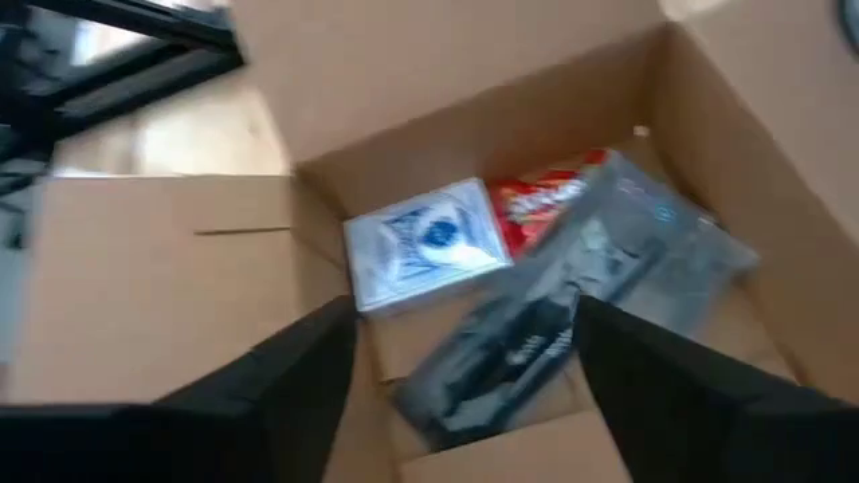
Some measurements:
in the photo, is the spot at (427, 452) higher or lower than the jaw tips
lower
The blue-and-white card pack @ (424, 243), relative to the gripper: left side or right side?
left
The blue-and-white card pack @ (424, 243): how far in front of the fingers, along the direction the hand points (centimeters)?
15.6 cm
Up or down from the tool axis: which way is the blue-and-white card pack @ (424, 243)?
down
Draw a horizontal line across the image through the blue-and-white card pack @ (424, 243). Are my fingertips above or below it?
below
